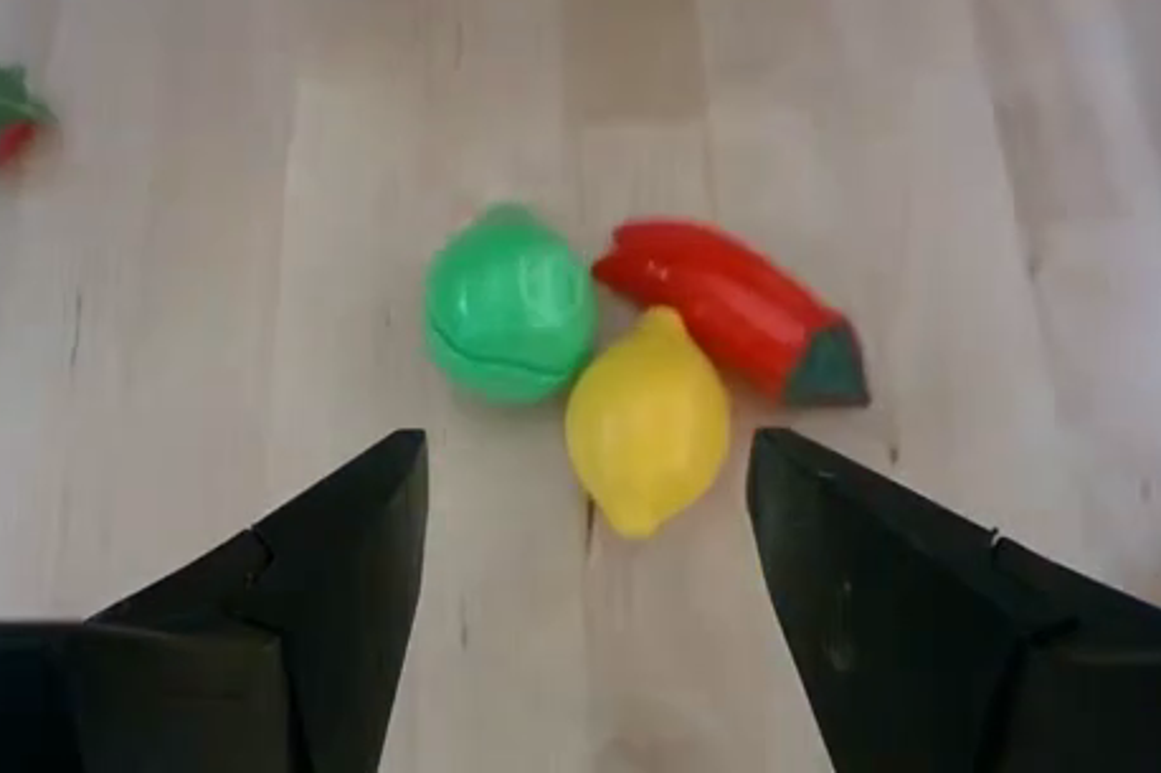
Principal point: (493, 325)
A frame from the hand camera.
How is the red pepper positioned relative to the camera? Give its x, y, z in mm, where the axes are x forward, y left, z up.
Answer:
227, -65, 4
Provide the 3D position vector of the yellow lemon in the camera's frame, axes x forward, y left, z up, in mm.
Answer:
199, -37, -23
